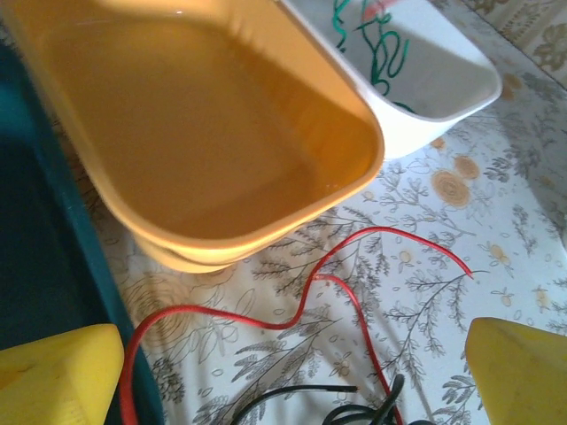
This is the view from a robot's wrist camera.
<question>how far away is the surface at (390, 82) from the surface at (474, 197)
Measure in m.</question>
<answer>roughly 0.141 m</answer>
<question>What is the depth value of the surface at (474, 197) in m?</question>
<answer>roughly 0.311 m</answer>
<question>Is the separation between the surface at (260, 266) and the camera under 0.4 m? Reply YES or NO.</question>
<answer>YES</answer>
<question>Find out if the surface at (298, 72) is farther than 0.2 m from the camera
Reply YES or NO.</question>
<answer>YES</answer>
<question>What's the distance from my viewpoint to the surface at (177, 241) in m?</question>
<answer>roughly 0.137 m</answer>
